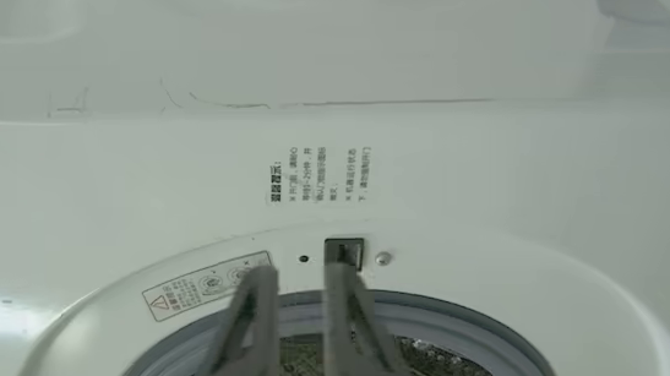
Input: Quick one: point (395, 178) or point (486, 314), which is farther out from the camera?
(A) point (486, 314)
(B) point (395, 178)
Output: A
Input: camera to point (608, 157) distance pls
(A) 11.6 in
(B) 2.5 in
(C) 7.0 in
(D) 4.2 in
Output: A
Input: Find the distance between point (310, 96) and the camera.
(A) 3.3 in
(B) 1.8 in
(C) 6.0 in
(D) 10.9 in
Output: D
